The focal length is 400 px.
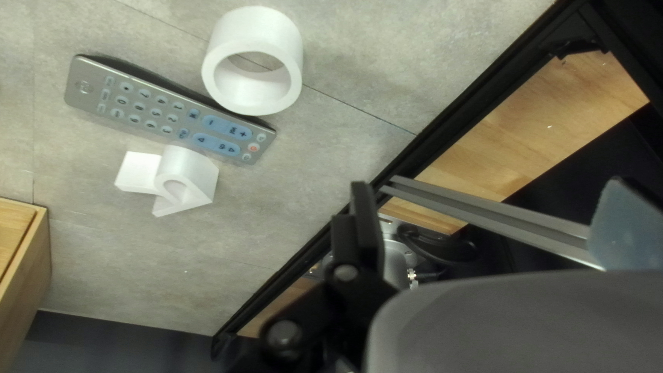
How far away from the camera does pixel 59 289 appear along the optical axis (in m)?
0.609

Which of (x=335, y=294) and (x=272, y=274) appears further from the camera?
(x=272, y=274)

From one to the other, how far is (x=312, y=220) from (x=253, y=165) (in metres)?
0.111

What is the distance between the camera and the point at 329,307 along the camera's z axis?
0.106m

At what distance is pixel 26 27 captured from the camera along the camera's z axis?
0.927 feet

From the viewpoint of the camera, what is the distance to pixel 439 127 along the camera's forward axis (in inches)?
13.63

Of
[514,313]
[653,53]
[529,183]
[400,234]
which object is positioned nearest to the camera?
[514,313]

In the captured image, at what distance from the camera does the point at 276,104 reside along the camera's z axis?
0.943 feet

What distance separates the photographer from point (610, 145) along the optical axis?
36.4 cm

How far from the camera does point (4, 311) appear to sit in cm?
39.6

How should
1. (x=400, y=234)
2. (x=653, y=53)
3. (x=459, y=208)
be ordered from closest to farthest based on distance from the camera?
(x=653, y=53) → (x=459, y=208) → (x=400, y=234)

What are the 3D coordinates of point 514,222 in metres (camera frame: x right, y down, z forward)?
(0.123, 0.024, 0.271)

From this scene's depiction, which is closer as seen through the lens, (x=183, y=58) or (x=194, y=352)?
(x=183, y=58)

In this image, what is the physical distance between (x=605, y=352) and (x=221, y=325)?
749 mm

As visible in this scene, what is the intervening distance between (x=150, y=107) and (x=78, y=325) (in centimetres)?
68.3

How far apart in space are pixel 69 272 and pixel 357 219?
588mm

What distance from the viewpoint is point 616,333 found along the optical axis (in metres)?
0.072

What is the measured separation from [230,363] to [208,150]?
68.7cm

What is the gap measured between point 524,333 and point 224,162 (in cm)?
35.4

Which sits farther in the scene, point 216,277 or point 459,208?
point 216,277

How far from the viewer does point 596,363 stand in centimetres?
6.7

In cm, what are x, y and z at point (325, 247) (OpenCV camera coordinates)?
(-0.8, 7.8, 51.7)

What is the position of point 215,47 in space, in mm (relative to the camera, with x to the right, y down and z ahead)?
(-72, -86, 254)
